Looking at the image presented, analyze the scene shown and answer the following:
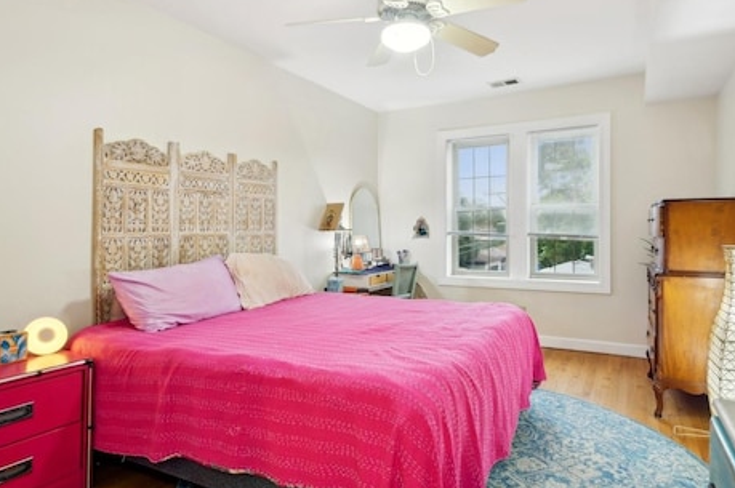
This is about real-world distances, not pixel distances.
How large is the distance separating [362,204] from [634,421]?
3.33 m

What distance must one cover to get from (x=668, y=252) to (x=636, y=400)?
1084mm

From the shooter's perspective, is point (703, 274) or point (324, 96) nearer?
point (703, 274)

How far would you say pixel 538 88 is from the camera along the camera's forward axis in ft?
15.6

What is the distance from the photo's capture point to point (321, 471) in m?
1.66

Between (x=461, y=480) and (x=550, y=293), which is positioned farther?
(x=550, y=293)

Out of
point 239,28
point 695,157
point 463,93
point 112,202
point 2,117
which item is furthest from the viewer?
point 463,93

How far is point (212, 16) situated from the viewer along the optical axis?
3.17m

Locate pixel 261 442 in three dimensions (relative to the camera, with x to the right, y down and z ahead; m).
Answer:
(-0.40, 0.75, 1.79)

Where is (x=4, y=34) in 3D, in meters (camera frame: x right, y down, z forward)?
(-1.80, -1.04, 2.34)

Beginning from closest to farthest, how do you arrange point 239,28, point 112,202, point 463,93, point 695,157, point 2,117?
1. point 2,117
2. point 112,202
3. point 239,28
4. point 695,157
5. point 463,93

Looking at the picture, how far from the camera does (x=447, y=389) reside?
174cm

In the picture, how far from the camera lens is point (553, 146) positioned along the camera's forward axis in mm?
4857

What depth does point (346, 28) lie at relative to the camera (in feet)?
10.8

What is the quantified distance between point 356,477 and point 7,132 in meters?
2.34

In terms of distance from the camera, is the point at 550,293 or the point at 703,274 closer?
the point at 703,274

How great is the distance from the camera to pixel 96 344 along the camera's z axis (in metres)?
2.34

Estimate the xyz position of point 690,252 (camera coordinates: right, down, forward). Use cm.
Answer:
(214, 5, 314)

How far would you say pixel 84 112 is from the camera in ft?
8.79

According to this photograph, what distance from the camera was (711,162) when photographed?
13.5 ft

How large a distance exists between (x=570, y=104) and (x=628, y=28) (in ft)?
4.50

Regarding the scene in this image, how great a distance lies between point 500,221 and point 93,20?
4001mm

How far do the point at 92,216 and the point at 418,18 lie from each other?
2.14 m
